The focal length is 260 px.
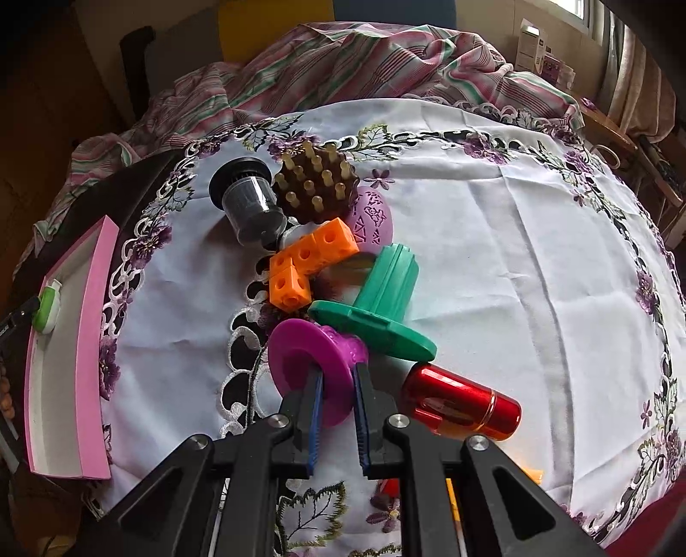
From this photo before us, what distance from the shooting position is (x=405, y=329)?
0.13m

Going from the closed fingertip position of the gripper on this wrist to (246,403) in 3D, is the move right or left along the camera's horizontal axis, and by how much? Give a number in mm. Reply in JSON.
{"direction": "left", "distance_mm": 59}

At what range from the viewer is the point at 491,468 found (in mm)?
51

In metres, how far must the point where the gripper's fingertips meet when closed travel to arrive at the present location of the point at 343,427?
0.04

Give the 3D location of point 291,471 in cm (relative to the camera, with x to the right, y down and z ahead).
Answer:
(-1.3, 4.8, 6.1)

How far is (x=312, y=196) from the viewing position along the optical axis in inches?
6.87

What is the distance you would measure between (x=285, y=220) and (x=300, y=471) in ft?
0.61

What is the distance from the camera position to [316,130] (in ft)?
0.96

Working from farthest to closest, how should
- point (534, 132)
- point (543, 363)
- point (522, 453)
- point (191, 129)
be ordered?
point (191, 129)
point (534, 132)
point (543, 363)
point (522, 453)

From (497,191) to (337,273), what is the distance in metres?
0.19

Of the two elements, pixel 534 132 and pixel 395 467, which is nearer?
pixel 395 467

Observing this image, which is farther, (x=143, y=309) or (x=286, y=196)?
(x=143, y=309)

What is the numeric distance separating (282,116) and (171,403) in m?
0.39

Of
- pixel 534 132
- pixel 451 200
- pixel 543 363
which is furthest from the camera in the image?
pixel 534 132

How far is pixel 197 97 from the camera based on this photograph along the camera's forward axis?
43.5 centimetres

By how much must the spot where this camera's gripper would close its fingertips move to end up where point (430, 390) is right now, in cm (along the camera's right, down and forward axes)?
(4.8, 1.2, -0.2)

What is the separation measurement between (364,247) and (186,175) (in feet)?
0.92

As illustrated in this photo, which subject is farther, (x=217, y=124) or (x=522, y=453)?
(x=217, y=124)

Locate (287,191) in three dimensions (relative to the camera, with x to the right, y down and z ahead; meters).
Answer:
(-0.036, -0.079, 0.178)

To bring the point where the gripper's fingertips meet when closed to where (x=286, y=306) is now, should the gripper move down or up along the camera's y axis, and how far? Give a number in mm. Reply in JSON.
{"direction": "up", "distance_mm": 32}

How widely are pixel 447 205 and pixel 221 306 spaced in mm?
211

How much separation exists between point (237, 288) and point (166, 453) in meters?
0.14

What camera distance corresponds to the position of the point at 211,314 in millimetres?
185

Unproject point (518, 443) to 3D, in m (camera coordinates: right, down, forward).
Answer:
(0.116, 0.092, 0.120)

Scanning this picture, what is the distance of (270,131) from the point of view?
0.31 meters

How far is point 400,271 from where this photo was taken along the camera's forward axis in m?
0.15

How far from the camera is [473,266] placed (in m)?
0.18
